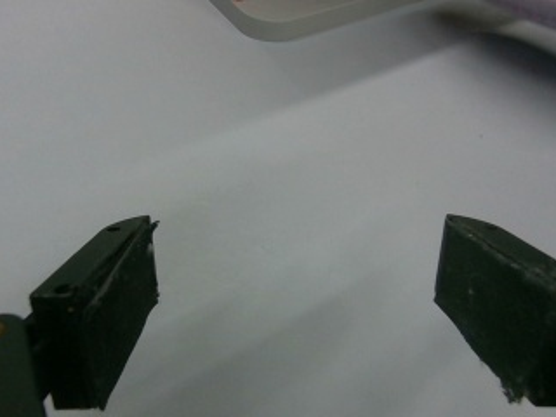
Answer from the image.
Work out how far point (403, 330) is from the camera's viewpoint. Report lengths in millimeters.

It's about 131 mm away.

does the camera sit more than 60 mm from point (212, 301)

Yes.

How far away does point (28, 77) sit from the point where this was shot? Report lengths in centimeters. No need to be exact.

Point (28, 77) sits about 18 cm away.

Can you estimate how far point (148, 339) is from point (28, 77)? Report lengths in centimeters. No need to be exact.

My estimate is 15 cm.

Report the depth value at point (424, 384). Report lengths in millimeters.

Its depth is about 122 mm.

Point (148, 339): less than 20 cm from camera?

Yes.

